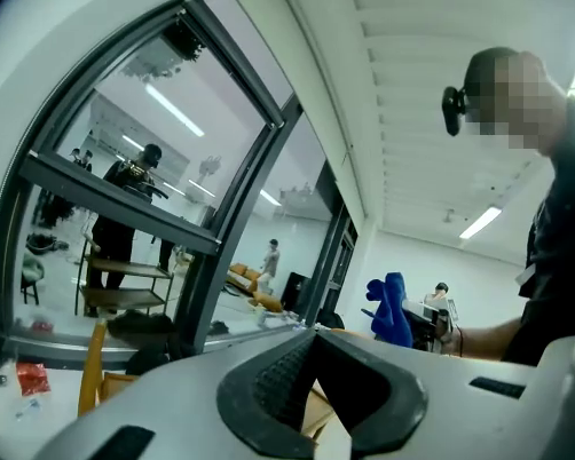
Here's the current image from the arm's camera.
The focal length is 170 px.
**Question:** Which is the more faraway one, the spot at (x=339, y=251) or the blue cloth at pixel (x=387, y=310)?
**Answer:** The spot at (x=339, y=251)

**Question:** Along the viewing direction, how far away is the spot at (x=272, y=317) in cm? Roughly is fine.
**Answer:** Around 198 centimetres

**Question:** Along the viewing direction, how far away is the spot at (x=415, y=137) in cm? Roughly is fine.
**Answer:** Around 158 centimetres

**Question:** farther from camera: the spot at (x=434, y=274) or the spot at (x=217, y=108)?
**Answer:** The spot at (x=434, y=274)

